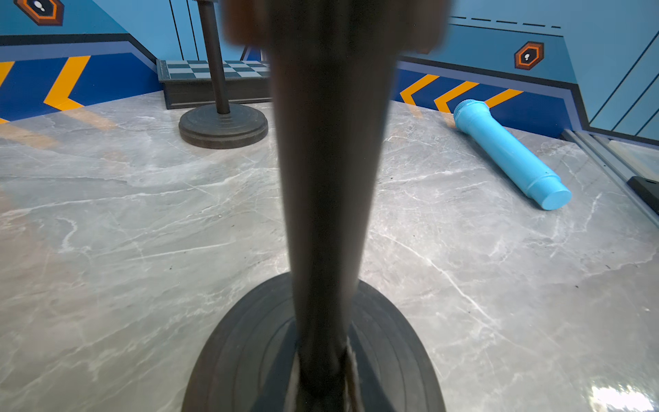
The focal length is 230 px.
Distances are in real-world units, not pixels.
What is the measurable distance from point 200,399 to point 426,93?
64.3 centimetres

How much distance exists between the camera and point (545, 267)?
0.184 metres

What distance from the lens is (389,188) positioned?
249 millimetres

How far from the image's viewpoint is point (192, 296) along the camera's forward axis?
0.460ft

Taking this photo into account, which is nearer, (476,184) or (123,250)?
(123,250)

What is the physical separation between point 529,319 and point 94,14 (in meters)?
0.619

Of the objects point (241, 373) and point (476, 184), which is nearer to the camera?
point (241, 373)

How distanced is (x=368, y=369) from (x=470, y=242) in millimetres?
174

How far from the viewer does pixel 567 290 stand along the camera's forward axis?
0.170 meters

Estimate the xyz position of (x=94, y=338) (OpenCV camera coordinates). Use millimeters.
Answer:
(-118, 66, 119)

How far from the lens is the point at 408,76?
560 mm

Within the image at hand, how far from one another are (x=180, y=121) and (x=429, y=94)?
1.752 ft

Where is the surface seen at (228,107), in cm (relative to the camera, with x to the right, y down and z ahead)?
(-12.6, -11.8, 30.8)

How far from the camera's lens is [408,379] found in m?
0.106

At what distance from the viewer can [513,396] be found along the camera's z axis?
0.117 meters

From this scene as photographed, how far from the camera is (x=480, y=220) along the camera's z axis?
0.223 metres

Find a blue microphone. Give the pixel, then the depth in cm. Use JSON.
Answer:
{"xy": [510, 153], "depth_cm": 28.6}

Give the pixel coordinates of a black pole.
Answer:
(327, 178)

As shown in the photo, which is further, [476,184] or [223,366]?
[476,184]
